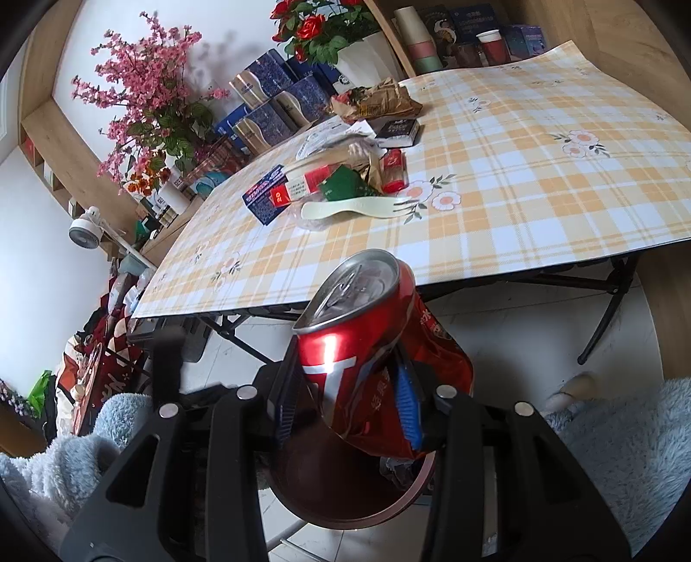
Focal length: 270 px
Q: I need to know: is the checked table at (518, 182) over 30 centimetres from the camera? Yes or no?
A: no
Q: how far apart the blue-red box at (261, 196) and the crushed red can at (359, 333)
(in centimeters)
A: 31.3 centimetres
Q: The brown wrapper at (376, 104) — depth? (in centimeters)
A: 34.0 centimetres
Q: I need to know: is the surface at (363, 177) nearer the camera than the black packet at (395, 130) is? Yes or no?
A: yes
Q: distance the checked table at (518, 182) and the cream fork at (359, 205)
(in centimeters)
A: 15.0 centimetres
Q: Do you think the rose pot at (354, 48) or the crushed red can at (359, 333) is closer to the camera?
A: the crushed red can
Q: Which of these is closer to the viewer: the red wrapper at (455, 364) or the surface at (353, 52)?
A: the red wrapper at (455, 364)
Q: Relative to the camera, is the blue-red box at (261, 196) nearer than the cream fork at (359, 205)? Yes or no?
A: no
